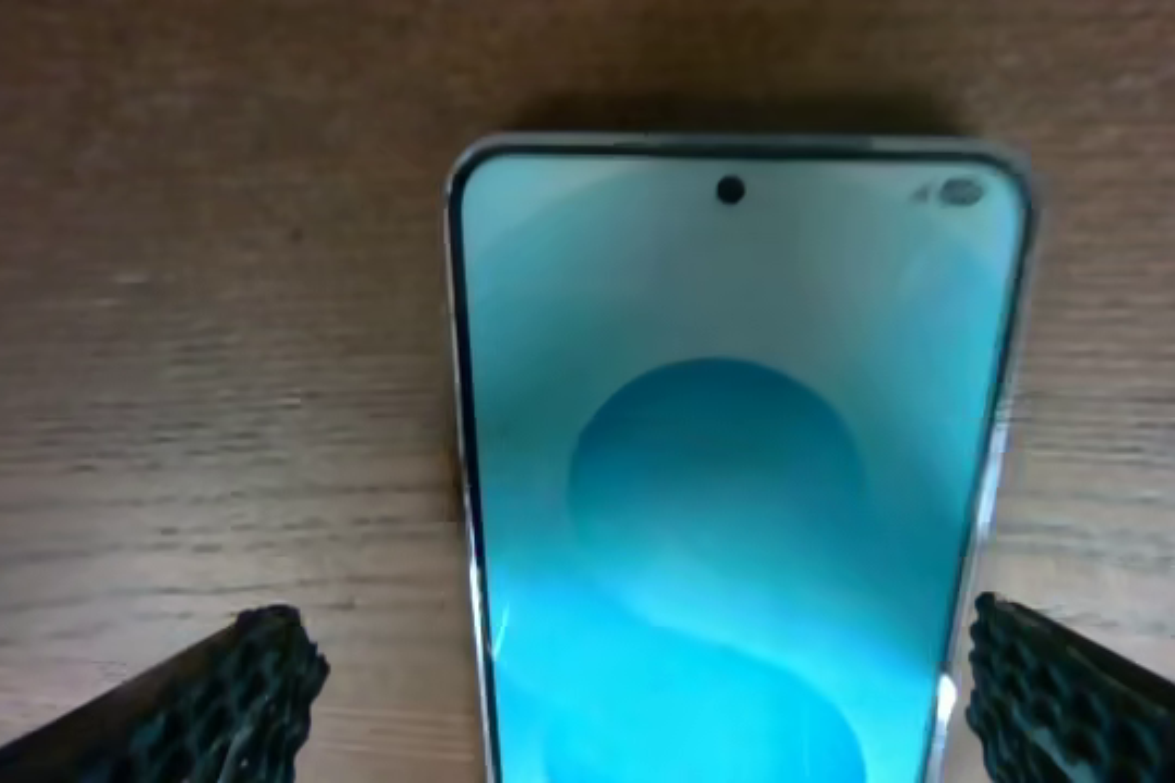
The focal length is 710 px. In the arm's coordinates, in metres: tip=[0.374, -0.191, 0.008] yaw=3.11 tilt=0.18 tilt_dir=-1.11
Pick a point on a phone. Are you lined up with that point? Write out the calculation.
Phone: at (732, 296)
Spot straight below the gripper: (648, 606)
Gap right in the image ≈ 0.010 m
Gap up in the image ≈ 0.046 m
Image right, in the arm's axes = (cos(yaw), sin(yaw)) = (cos(3.11), sin(3.11)) = (-1.000, 0.032)
Image up, in the arm's axes = (-sin(yaw), cos(yaw)) = (-0.032, -1.000)
Move = gap right × image right + gap up × image up = 0.010 × (-1.000, 0.032) + 0.046 × (-0.032, -1.000) = (-0.011, -0.046) m
Goal = tip + move = (0.374, -0.191) + (-0.011, -0.046) = (0.363, -0.237) m
Length of the move = √((-0.011)² + (-0.046)²) = 0.047 m
Lined up (within 0.02 m)? 0.047 ≥ 0.02, so no
